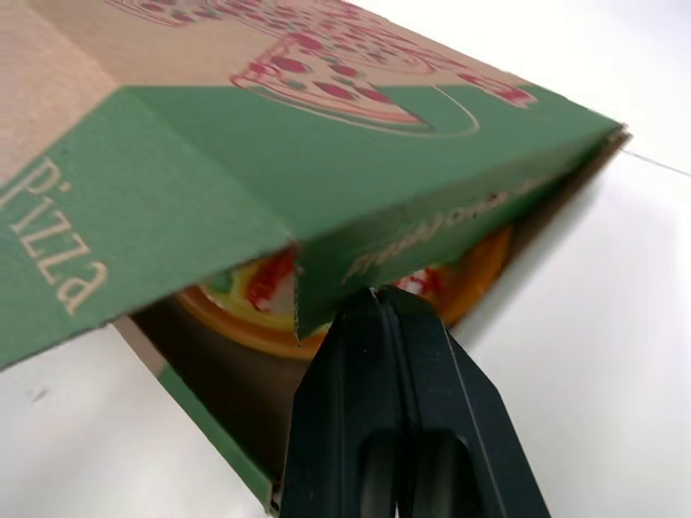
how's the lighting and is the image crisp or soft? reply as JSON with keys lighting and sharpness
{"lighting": "bright", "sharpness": "soft"}

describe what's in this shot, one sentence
A black gripper reaches toward a partly open green and brown pizza box with a toy-looking pizza inside, on a white surface.

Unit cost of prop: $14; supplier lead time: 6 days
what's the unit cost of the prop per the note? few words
$14

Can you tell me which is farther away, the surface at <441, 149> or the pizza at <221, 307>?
In terms of distance to the camera, between the surface at <441, 149> and the pizza at <221, 307> the larger belongs to the pizza at <221, 307>.

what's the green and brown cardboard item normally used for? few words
Holding and carrying pizza

